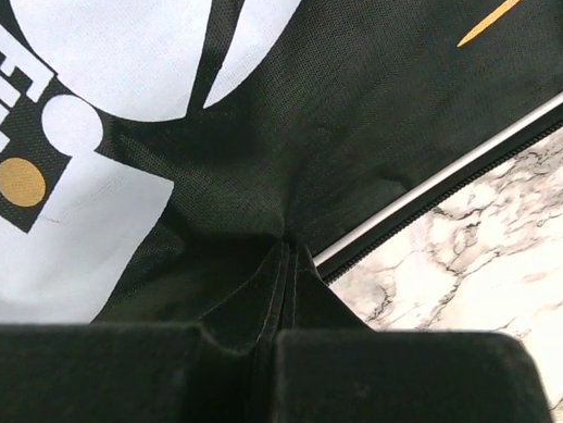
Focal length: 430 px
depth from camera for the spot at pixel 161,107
130 mm

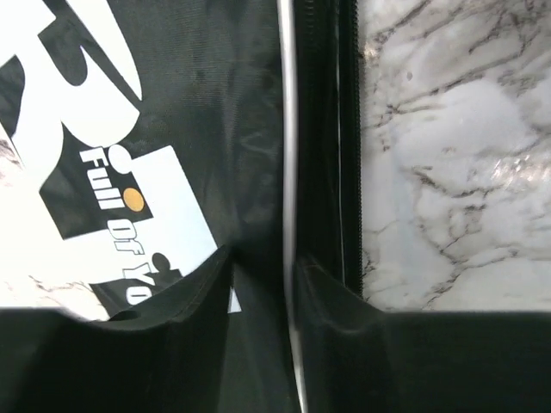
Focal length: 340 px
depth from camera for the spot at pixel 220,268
116 mm

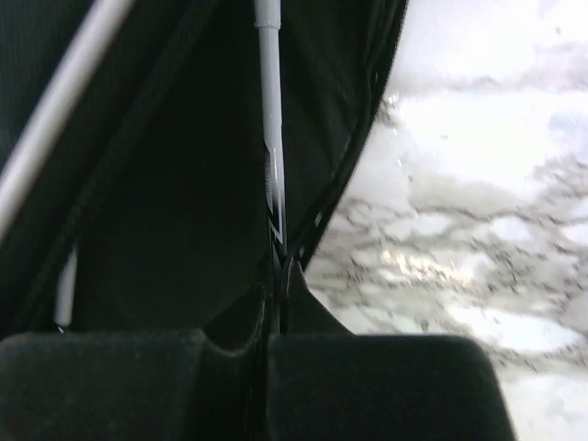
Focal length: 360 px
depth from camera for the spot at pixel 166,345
34 mm

